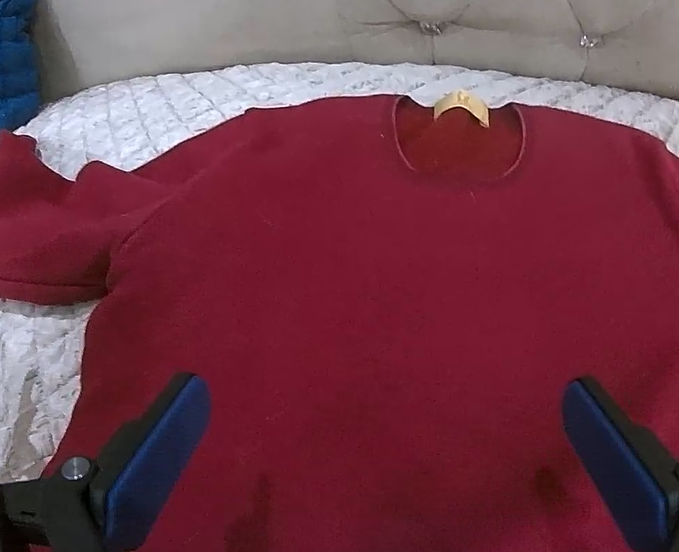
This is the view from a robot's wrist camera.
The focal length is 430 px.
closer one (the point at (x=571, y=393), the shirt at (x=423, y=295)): The point at (x=571, y=393).
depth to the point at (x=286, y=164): 25.0 centimeters.
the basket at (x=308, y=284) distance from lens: No basket visible.
